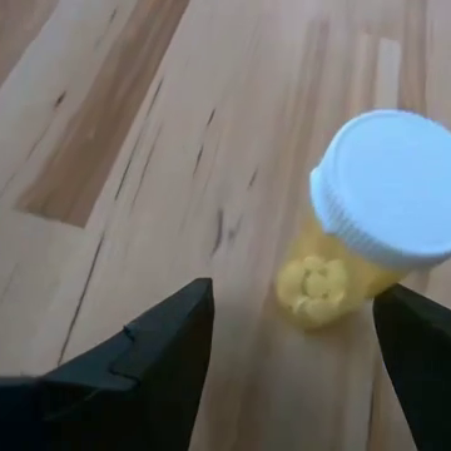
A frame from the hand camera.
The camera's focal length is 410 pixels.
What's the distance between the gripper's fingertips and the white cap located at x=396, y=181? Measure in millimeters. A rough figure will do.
~56mm
